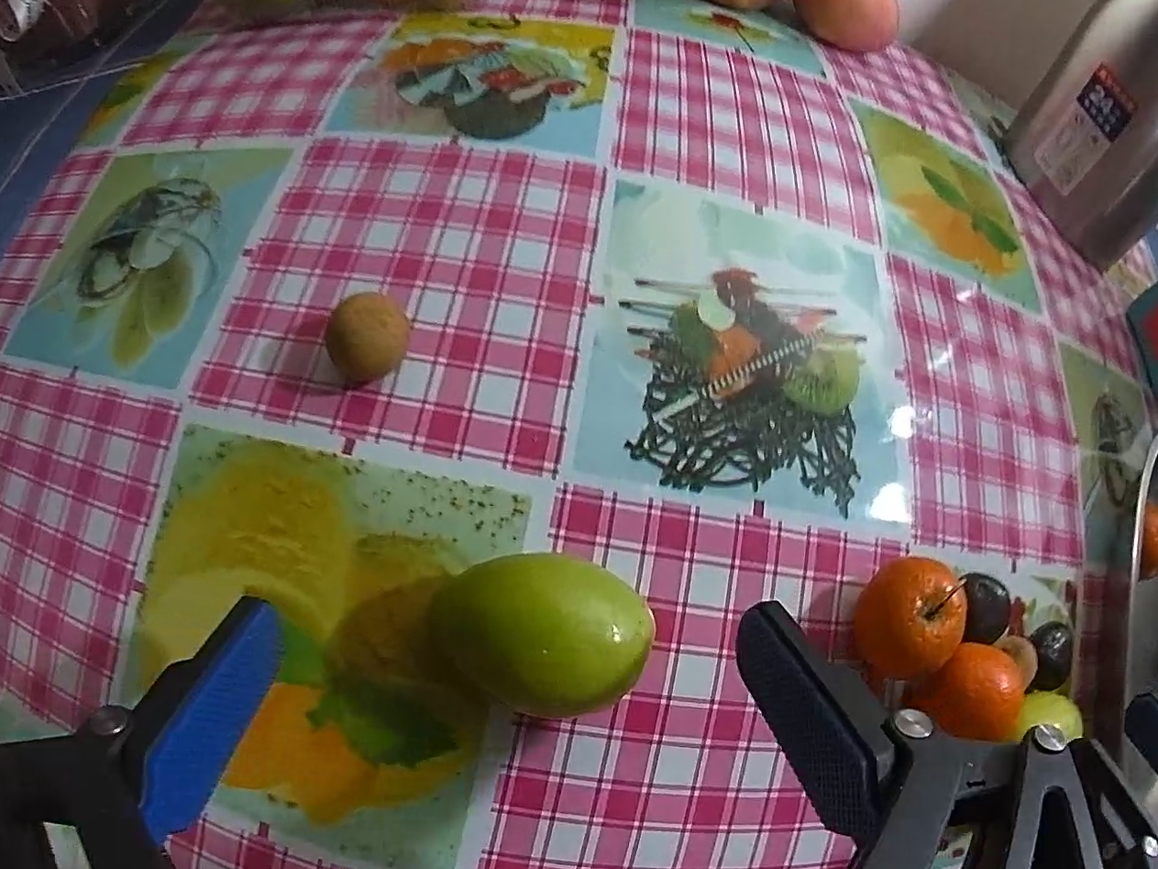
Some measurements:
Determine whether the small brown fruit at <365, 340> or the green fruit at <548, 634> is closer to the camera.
the green fruit
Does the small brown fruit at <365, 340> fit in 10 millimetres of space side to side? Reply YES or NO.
NO
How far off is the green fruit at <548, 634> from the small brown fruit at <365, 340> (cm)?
9.1 centimetres
